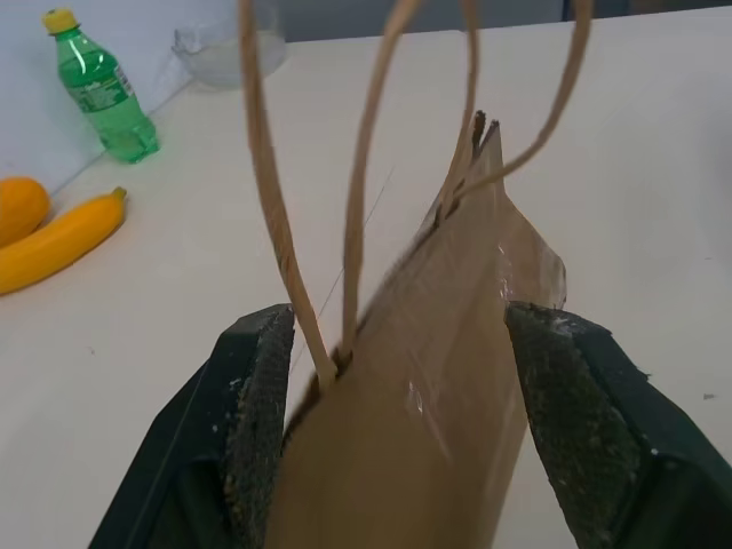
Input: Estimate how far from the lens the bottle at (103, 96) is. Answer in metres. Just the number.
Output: 0.482
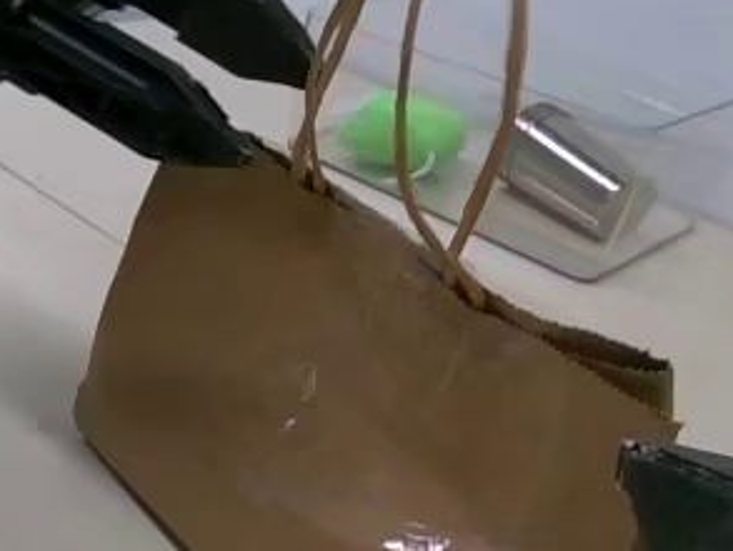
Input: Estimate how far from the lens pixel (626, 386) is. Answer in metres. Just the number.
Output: 0.244
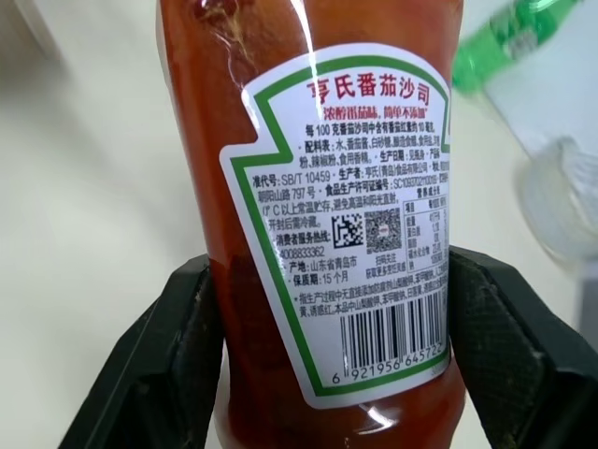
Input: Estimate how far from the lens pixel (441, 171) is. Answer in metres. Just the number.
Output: 0.075
